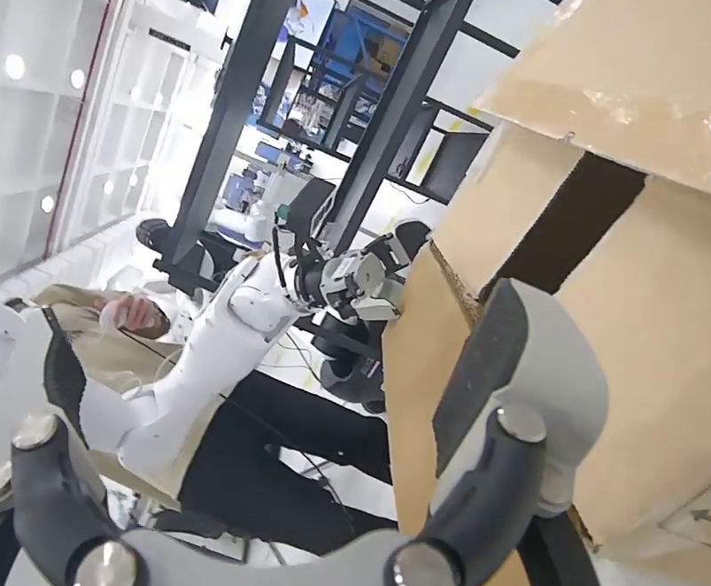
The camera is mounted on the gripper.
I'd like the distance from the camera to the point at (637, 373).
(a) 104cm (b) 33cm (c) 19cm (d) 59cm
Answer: c
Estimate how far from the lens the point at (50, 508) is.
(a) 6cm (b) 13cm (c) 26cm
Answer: a
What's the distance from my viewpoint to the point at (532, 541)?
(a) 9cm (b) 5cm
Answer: a
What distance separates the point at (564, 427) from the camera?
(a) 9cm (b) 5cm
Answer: a
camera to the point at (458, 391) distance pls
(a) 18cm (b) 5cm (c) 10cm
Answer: c
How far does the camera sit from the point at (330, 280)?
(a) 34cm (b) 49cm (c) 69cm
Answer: b
